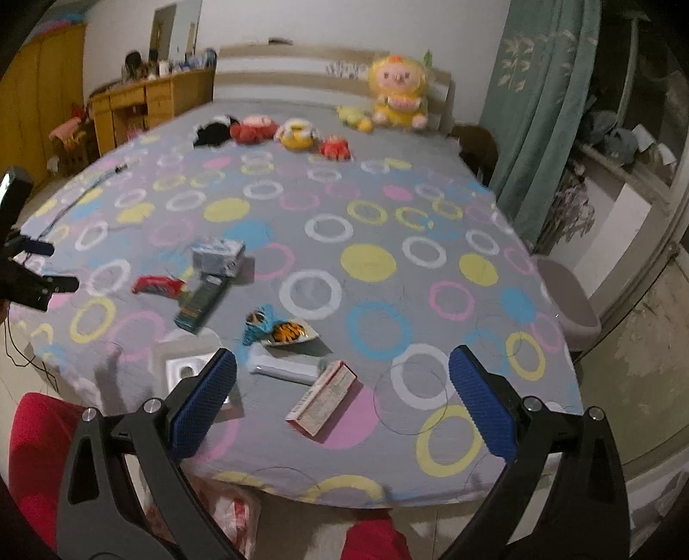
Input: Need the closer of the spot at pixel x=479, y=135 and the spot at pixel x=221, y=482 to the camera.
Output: spot at pixel x=221, y=482
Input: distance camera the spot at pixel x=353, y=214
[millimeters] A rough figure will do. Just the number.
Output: 623
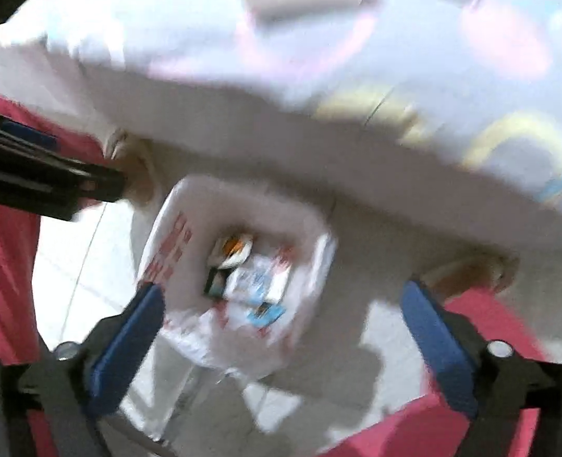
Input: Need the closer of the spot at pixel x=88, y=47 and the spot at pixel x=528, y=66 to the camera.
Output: spot at pixel x=528, y=66
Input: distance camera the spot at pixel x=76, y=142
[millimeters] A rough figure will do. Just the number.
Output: 396
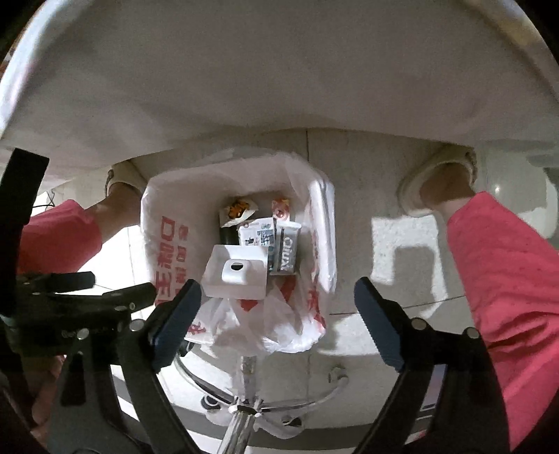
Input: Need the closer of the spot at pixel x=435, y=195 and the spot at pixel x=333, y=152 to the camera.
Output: spot at pixel x=435, y=195
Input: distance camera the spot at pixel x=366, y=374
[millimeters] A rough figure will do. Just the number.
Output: 430
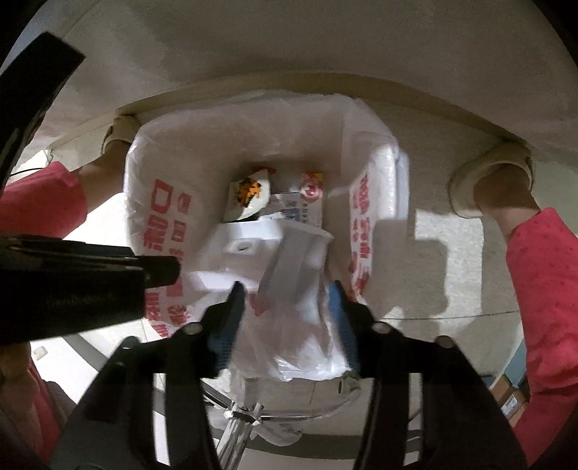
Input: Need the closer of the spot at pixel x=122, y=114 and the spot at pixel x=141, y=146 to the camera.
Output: spot at pixel x=141, y=146
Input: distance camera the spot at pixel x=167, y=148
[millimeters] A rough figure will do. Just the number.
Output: 176
